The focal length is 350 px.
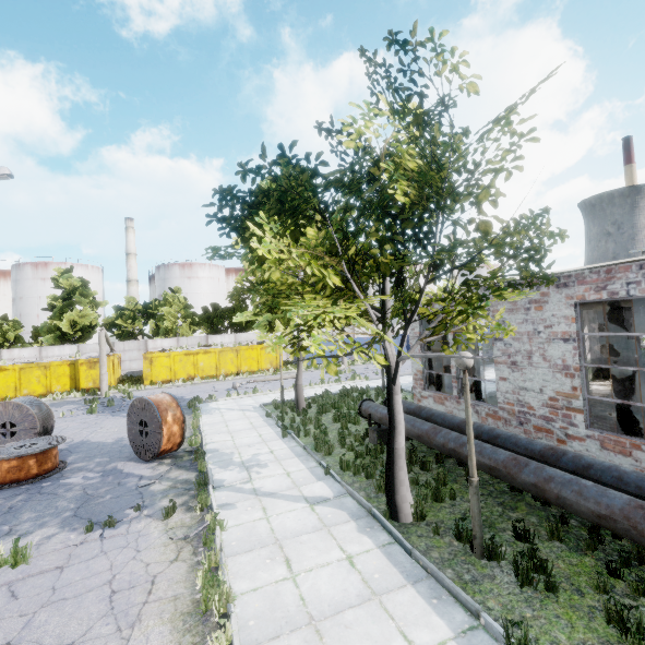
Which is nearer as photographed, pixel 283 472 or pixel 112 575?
pixel 112 575

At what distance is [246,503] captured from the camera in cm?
842

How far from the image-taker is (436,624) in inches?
188

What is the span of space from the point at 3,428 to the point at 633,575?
18.1 meters

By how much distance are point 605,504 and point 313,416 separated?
11748mm

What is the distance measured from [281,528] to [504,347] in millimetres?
7979

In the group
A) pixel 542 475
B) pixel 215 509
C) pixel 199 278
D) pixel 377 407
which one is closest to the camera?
pixel 542 475

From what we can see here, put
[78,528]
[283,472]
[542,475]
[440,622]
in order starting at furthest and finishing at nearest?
[283,472] > [78,528] > [542,475] > [440,622]

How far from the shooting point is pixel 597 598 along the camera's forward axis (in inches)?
197

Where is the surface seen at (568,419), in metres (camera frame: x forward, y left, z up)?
(8.95, -6.29, -2.47)

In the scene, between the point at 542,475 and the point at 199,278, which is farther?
the point at 199,278

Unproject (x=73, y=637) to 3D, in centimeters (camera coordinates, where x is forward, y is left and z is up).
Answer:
(501, 344, -435)

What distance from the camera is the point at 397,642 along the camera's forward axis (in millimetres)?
4571

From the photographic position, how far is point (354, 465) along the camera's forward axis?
945 cm

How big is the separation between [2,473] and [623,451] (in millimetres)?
16346

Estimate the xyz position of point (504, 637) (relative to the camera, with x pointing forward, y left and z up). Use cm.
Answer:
(433, -221, -381)

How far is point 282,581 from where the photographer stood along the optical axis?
580cm

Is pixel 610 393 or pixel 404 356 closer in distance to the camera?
pixel 404 356

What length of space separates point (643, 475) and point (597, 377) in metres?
16.6

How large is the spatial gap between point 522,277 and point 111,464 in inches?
518

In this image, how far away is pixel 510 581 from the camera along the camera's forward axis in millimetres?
5441

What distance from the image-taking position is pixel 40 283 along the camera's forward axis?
187 feet

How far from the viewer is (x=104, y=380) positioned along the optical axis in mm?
25461
